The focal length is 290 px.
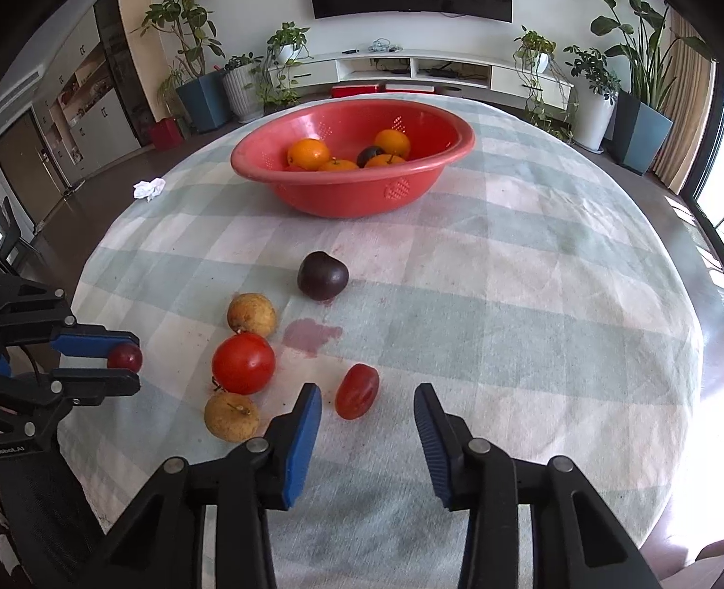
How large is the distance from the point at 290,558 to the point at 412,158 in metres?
0.319

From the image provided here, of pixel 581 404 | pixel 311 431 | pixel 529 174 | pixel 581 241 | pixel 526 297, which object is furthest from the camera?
pixel 529 174

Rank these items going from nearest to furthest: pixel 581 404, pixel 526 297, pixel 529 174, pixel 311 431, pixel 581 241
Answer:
pixel 311 431, pixel 581 404, pixel 526 297, pixel 581 241, pixel 529 174

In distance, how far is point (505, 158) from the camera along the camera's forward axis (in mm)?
275

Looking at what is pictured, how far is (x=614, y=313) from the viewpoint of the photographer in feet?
0.476

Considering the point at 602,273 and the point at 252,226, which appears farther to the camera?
the point at 252,226

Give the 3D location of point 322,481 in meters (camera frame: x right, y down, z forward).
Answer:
(-0.018, 0.085, 0.113)

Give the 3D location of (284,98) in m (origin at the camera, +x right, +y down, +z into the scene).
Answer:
(-0.564, -1.441, 1.713)

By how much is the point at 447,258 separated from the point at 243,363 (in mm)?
140

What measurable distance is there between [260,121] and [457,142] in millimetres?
401

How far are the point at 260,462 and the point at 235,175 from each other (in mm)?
322

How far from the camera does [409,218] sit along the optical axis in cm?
21.4

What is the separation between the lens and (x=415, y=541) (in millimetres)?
90

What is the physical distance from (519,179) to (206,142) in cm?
245.0

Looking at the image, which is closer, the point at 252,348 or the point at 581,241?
the point at 252,348

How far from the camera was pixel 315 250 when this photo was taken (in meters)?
0.204

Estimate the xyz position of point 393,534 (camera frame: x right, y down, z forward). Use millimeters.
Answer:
(14, 103, 93)

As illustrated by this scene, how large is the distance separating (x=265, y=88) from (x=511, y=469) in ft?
7.948

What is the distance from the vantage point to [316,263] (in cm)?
16.7

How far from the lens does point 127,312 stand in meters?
0.192

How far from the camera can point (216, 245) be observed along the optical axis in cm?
22.4

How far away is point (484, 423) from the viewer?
0.399 feet

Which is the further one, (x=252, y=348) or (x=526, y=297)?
(x=526, y=297)
